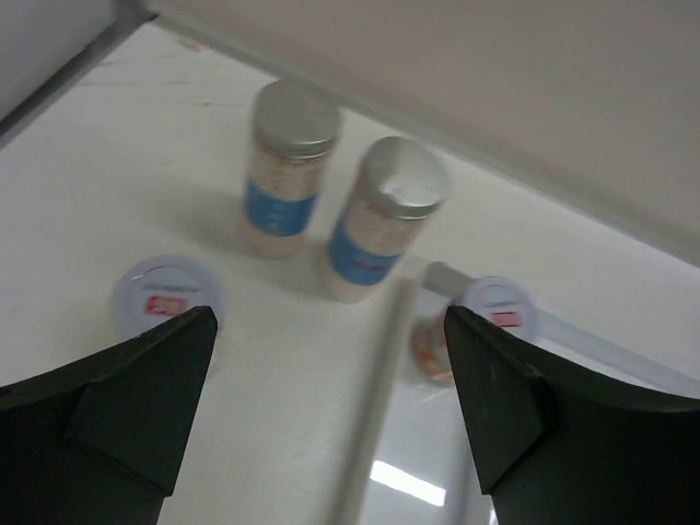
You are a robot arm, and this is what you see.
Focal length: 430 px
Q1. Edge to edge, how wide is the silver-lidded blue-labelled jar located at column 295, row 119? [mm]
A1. About 50 mm, judging by the image.

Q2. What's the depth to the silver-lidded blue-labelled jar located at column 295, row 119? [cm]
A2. Maybe 26.8 cm.

